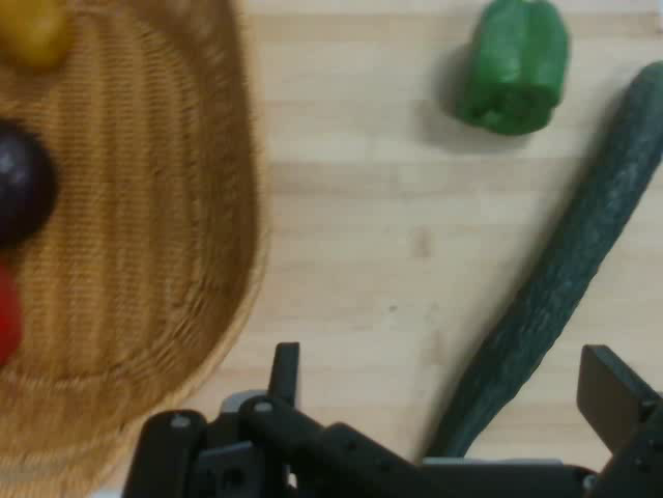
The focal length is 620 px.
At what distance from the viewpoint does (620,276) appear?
42.8 centimetres

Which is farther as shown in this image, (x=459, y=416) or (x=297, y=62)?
(x=297, y=62)

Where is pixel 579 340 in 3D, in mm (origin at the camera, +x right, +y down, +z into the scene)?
(162, 61, 414)

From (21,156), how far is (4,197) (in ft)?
0.086

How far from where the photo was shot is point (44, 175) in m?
0.370

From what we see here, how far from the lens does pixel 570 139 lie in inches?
17.83

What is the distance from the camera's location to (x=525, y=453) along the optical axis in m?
0.393

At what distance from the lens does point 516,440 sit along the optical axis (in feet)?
1.295

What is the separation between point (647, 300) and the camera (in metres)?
0.424

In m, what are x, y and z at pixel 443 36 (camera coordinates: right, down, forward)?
(0.084, -0.159, 0.474)

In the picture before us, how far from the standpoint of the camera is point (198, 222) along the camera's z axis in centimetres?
41.7

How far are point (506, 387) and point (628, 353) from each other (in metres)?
0.094

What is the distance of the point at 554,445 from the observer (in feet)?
1.296

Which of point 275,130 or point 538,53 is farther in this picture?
point 275,130

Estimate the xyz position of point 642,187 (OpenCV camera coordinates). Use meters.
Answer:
(0.199, -0.039, 0.405)

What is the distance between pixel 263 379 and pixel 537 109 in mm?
248

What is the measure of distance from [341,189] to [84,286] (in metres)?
0.181

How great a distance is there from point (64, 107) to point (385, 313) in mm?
260

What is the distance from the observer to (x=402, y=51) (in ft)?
1.539

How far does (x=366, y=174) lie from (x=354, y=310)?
3.84 inches

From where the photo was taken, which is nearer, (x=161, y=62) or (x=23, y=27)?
(x=23, y=27)
